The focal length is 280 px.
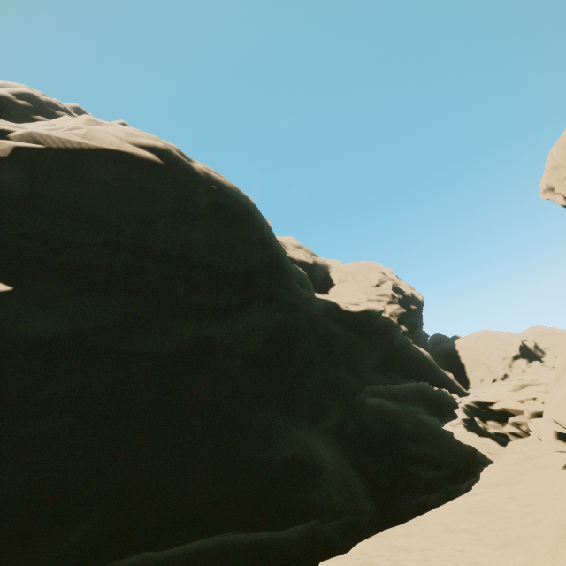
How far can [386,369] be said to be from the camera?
1551 inches

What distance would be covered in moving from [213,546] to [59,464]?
10064 mm

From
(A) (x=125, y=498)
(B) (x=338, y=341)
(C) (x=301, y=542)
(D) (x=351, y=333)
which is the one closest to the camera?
(A) (x=125, y=498)

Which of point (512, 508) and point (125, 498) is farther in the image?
point (125, 498)

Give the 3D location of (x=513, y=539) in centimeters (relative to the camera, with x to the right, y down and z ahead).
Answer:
(331, 368, 407)

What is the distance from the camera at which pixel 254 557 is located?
55.2ft

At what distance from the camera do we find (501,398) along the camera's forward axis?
47.6ft

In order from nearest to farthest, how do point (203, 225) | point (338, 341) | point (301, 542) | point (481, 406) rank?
point (481, 406), point (301, 542), point (203, 225), point (338, 341)

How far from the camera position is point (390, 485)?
22.2 meters

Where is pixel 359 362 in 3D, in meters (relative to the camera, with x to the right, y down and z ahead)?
(9.60, 9.94, 35.53)

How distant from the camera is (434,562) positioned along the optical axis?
410 centimetres

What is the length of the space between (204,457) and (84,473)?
5714 millimetres

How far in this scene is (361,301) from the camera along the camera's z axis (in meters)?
42.4

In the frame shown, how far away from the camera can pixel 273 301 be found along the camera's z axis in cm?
2703

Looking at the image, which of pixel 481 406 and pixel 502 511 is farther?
pixel 481 406

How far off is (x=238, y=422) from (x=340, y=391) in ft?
42.7

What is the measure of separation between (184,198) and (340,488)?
25344mm

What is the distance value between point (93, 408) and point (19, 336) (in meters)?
5.07

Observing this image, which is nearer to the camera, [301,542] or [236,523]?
[236,523]

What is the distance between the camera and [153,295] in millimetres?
19266

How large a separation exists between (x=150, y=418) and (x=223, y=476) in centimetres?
511

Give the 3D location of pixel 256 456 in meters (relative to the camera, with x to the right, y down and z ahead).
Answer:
(-1.66, 10.73, 17.47)

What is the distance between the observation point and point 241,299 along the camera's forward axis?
24.3m
